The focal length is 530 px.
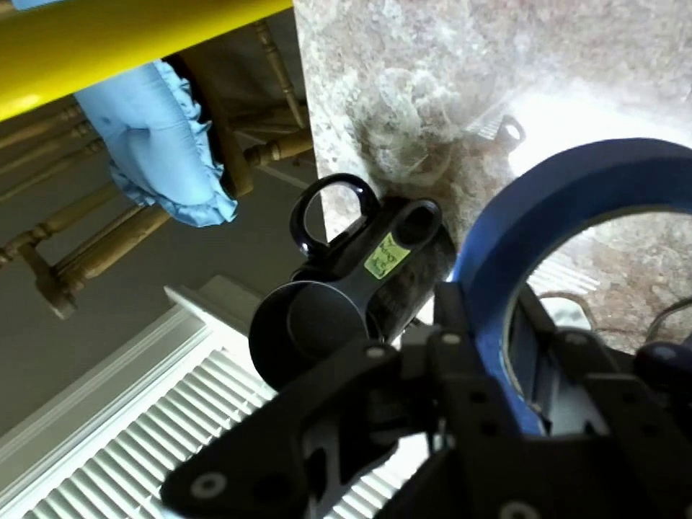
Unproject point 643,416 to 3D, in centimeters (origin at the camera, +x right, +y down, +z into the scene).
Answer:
(5.2, 2.7, 8.9)

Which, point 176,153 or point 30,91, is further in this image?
point 176,153

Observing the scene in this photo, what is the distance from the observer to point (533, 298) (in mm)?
150

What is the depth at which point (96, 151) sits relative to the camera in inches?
42.23

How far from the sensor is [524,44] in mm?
268

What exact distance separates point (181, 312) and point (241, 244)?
19.9 cm

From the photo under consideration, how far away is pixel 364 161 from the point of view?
39.4 cm

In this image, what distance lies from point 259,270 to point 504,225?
1060 mm

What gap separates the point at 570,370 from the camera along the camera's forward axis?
112 mm

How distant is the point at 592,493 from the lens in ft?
0.264

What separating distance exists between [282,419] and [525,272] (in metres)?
0.083

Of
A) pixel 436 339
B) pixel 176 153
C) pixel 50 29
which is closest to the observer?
pixel 436 339

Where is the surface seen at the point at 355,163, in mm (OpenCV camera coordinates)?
(8, -73, 401)

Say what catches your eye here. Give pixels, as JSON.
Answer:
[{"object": "blue ring", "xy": [640, 176]}]

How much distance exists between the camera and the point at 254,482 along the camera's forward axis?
0.278ft

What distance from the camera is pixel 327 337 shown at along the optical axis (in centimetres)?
36.7

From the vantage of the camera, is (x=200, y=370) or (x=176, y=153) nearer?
(x=176, y=153)

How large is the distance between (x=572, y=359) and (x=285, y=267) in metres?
1.075
